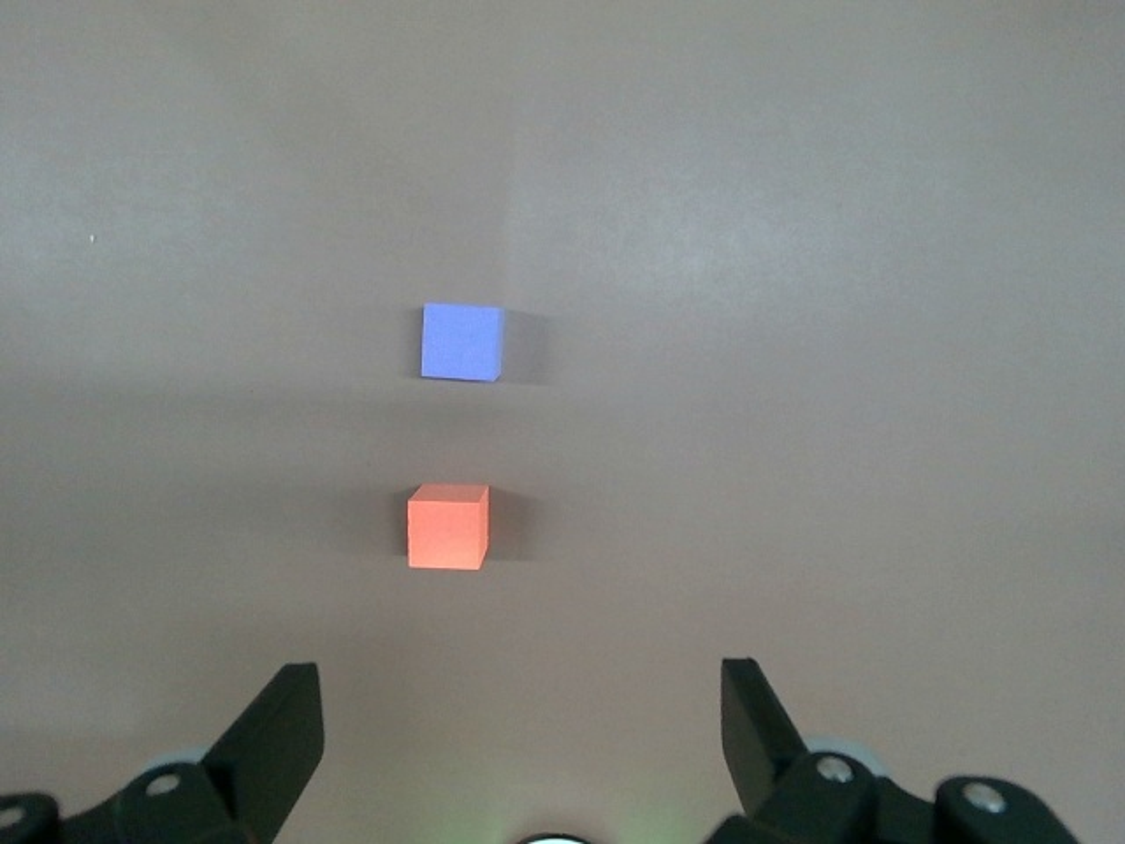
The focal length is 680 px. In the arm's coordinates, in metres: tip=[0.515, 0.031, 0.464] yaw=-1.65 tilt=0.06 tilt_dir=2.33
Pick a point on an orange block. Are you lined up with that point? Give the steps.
Orange block: at (447, 514)
Going straight down, the gripper lands at: (568, 410)
Error right in the picture ≈ -0.103 m
Error up in the picture ≈ -0.079 m
Picture right, in the arm's axes = (cos(yaw), sin(yaw)) = (cos(-1.65), sin(-1.65)) = (-0.079, -0.997)
Picture up, in the arm's axes = (-sin(yaw), cos(yaw)) = (0.997, -0.079)
Move = error right × picture right + error up × picture up = -0.103 × (-0.079, -0.997) + (-0.079) × (0.997, -0.079) = (-0.071, 0.109) m
New position = tip + move = (0.515, 0.031) + (-0.071, 0.109) = (0.444, 0.140) m
Length of the move = √((-0.071)² + 0.109²) = 0.130 m
Lined up (within 0.02 m)? 0.130 ≥ 0.02, so no
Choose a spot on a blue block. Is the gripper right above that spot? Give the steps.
Blue block: at (463, 334)
Going straight down, the gripper lands at: (568, 410)
Error right in the picture ≈ -0.083 m
Error up in the picture ≈ 0.072 m
Picture right, in the arm's axes = (cos(yaw), sin(yaw)) = (cos(-1.65), sin(-1.65)) = (-0.079, -0.997)
Picture up, in the arm's axes = (-sin(yaw), cos(yaw)) = (0.997, -0.079)
Move = error right × picture right + error up × picture up = -0.083 × (-0.079, -0.997) + 0.072 × (0.997, -0.079) = (0.078, 0.077) m
New position = tip + move = (0.515, 0.031) + (0.078, 0.077) = (0.593, 0.108) m
Length of the move = √(0.078² + 0.077²) = 0.110 m
Lined up (within 0.02 m)? 0.110 ≥ 0.02, so no
